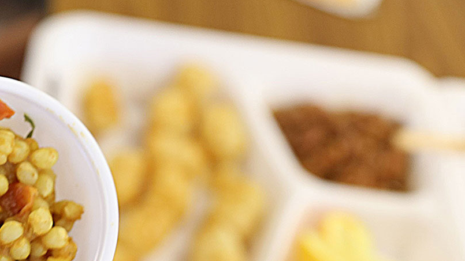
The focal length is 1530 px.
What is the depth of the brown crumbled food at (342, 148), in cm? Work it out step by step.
Edge pixels: (285, 137), (410, 154)
Physical size ≈ 6.7 cm
Size in pixels = √((410 - 285)² + (154 - 137)²) = 126 px
Depth = focal length · physical size / size in pixels = 1530 · 6.7 / 126 = 81.4 cm
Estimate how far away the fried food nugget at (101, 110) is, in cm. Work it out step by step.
Edge pixels: (99, 78), (99, 136)
Physical size ≈ 3.2 cm
Size in pixels = 136 - 78 = 58 px
Depth = focal length · physical size / size in pixels = 1530 · 3.2 / 58 = 84.4 cm
